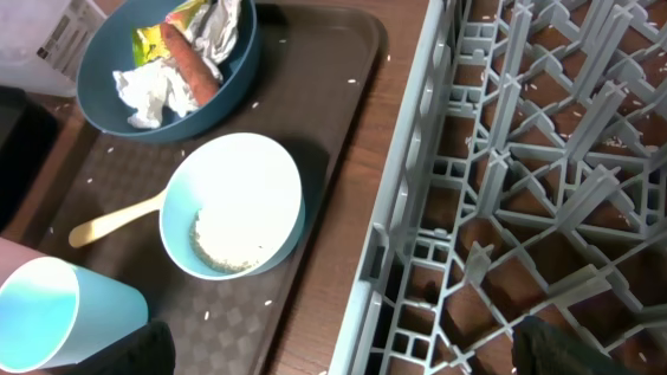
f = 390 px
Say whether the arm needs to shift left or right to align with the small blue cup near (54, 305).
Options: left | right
left
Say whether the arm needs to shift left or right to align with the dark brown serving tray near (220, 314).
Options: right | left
left
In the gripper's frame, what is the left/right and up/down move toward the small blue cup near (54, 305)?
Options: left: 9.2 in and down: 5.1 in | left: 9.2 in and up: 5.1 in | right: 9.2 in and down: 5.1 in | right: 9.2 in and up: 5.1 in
left: 9.2 in and down: 5.1 in
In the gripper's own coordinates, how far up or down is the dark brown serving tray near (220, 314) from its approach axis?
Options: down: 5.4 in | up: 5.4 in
down: 5.4 in
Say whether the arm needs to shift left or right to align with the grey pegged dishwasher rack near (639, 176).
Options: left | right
right
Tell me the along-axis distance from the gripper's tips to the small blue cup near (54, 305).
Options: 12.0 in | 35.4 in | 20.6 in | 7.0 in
7.0 in
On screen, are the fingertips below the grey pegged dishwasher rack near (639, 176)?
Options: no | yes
yes
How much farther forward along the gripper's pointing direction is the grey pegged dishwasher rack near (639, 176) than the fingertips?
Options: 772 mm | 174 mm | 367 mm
174 mm
